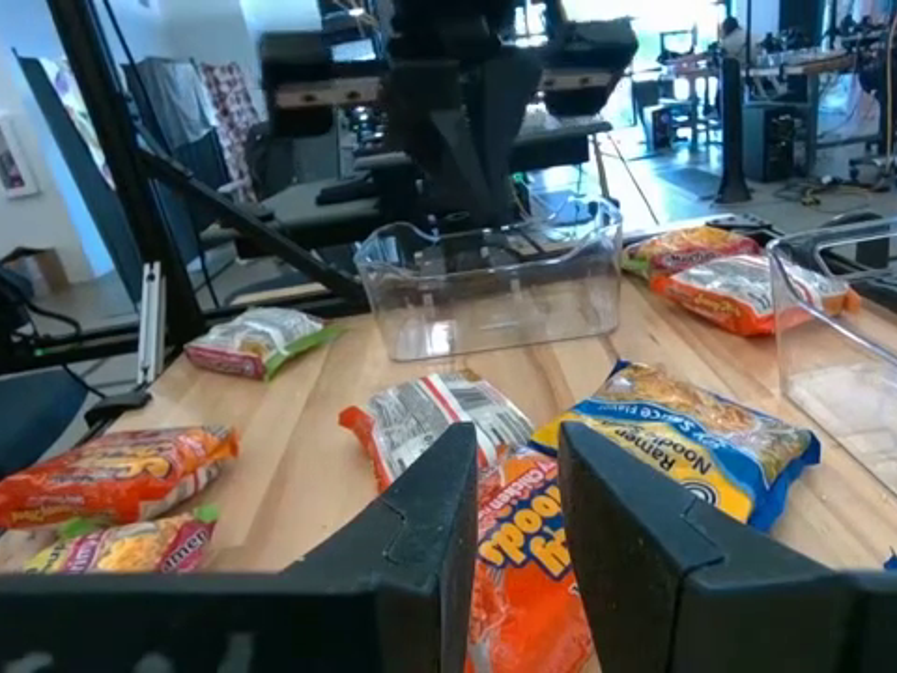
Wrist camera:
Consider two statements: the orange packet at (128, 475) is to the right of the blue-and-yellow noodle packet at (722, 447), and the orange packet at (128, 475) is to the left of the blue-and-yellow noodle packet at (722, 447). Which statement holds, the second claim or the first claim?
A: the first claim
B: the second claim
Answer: B
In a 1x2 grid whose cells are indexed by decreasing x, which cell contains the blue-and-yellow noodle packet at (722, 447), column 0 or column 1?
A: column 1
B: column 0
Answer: B
